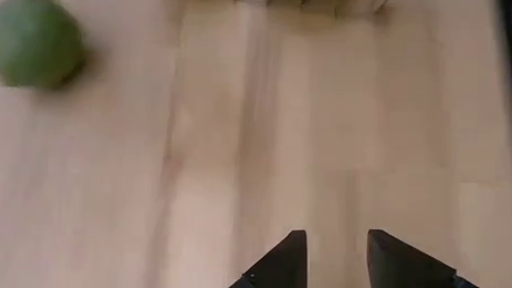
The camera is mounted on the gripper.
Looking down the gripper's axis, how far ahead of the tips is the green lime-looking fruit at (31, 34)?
Roughly 13.5 centimetres.

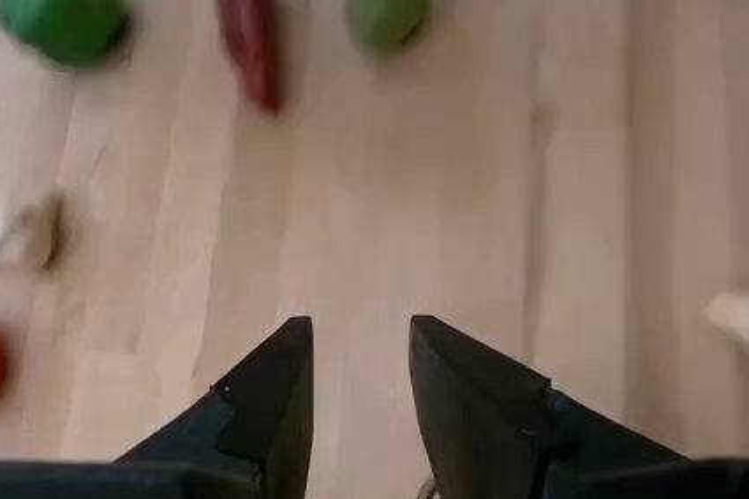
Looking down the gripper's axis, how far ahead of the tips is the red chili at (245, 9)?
Roughly 30.2 centimetres.

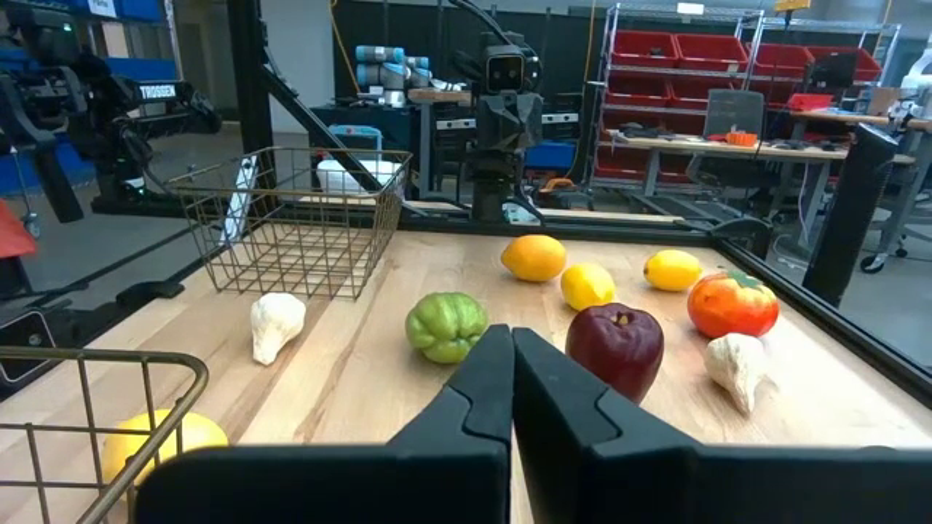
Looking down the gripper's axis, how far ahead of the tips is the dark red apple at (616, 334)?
Roughly 19.7 centimetres.

